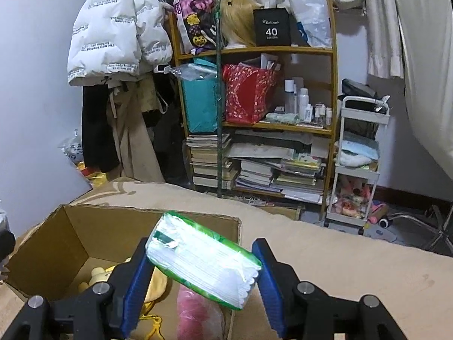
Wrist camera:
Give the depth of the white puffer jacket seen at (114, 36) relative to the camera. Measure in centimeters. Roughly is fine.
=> 70 centimeters from the camera.
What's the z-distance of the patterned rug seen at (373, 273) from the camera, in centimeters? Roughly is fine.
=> Depth: 26 centimeters.
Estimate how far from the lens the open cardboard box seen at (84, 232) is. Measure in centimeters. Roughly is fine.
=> I'd estimate 30 centimeters.
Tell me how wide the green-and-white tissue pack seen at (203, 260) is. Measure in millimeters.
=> Probably around 27 millimeters.
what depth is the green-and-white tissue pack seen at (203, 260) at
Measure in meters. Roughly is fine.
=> Somewhere near 0.10 meters.
